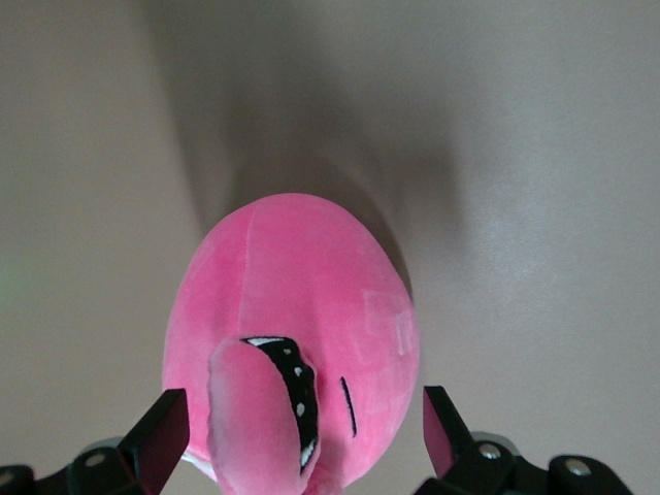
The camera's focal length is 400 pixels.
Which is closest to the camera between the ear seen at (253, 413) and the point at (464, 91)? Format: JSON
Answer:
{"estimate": "ear seen at (253, 413)"}
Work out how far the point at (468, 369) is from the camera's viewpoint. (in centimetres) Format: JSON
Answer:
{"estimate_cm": 29.4}
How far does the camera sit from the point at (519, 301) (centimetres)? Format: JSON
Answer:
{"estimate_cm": 27.3}
